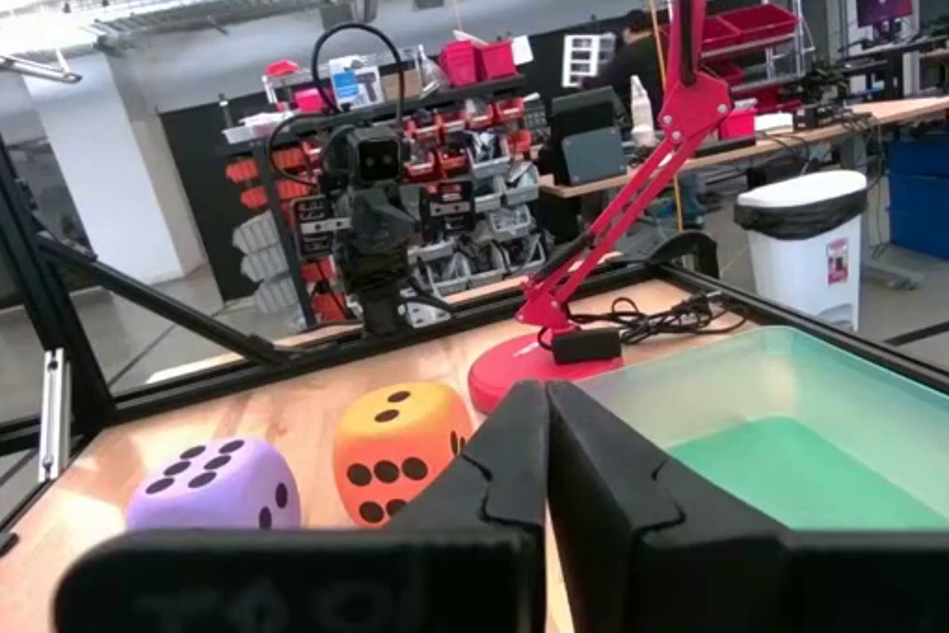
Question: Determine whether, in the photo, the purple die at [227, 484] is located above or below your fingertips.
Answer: The purple die at [227, 484] appears below the fingertips in the photo.

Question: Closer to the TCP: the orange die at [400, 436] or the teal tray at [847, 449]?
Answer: Considering the orange die at [400, 436] and the teal tray at [847, 449], the one nearest the gripper tips turns out to be the orange die.

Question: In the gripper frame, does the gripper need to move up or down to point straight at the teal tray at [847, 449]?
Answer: In the end effector's frame, the vertical direction toward the teal tray at [847, 449] is down.

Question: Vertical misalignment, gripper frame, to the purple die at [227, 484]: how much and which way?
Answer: The vertical component of the purple die at [227, 484]'s offset from the gripper axis, in the wrist image, is 6.8 in down.

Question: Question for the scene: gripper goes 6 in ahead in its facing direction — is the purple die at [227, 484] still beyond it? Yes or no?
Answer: Yes.

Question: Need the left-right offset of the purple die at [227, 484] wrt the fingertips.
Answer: Relative to the jaws, the side-to-side position of the purple die at [227, 484] is 6.4 in to the left.

